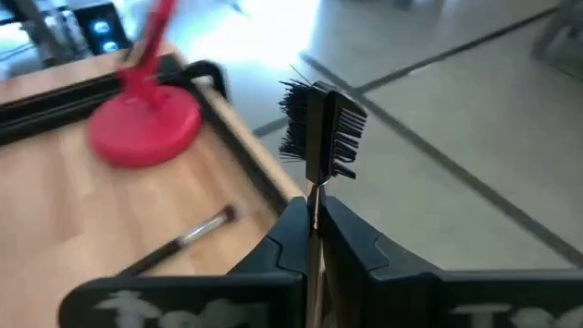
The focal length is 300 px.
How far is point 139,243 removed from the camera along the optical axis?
310mm

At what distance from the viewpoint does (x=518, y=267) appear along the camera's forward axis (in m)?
1.165

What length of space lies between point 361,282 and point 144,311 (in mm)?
45

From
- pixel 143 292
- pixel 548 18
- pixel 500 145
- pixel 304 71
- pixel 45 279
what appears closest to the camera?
pixel 143 292

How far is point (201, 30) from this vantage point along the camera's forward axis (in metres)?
2.469

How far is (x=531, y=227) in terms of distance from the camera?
127.3cm

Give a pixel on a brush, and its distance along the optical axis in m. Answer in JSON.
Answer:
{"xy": [316, 128], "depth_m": 0.092}

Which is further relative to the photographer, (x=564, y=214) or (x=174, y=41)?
(x=174, y=41)

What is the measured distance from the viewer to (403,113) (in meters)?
1.770

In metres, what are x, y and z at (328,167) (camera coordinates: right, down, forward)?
(0.012, 0.001, 0.096)

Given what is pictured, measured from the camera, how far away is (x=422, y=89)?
192.3 cm

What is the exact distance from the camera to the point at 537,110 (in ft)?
5.849

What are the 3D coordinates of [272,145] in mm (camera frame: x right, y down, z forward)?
(-101, -99, 1599)

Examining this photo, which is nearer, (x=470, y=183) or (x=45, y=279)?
(x=45, y=279)

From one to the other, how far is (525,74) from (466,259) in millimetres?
1587

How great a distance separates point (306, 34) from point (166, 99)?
223.8cm

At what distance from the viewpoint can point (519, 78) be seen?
6.550ft

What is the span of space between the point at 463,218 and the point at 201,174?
4.222 ft
